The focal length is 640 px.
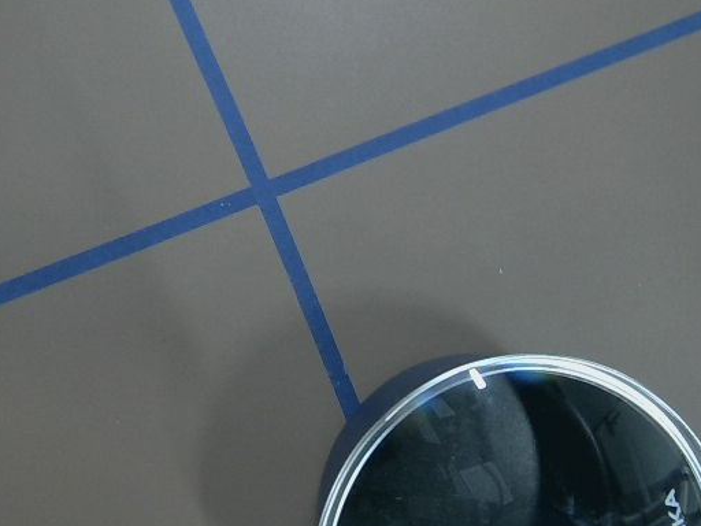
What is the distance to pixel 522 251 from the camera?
0.349 metres

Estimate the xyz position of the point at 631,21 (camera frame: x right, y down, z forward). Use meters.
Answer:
(0.159, -0.137, 0.365)

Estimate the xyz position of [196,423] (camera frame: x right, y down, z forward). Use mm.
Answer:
(-79, 83, 323)

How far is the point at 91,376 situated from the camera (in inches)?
12.56

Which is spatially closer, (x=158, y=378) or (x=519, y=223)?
(x=158, y=378)

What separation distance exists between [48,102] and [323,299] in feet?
0.570

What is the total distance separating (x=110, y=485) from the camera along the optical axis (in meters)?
0.317

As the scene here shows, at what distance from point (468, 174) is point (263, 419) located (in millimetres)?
171

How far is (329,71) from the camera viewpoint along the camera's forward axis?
0.343 metres

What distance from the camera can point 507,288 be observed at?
347 millimetres

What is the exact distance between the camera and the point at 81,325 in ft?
1.051

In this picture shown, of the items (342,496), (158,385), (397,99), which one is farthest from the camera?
(397,99)

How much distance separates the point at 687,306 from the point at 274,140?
0.247m

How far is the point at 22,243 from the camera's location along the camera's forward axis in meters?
0.319

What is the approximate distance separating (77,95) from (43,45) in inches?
1.21

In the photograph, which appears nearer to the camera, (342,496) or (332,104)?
(342,496)

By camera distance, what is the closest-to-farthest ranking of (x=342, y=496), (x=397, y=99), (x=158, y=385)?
1. (x=342, y=496)
2. (x=158, y=385)
3. (x=397, y=99)

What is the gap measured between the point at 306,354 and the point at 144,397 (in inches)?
3.35

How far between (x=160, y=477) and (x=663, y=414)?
239 millimetres

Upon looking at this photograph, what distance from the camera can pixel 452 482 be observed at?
330 millimetres

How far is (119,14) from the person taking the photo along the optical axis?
33.2cm

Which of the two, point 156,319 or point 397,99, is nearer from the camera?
point 156,319

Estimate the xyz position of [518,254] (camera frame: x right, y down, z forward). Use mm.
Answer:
(92, -5, 349)
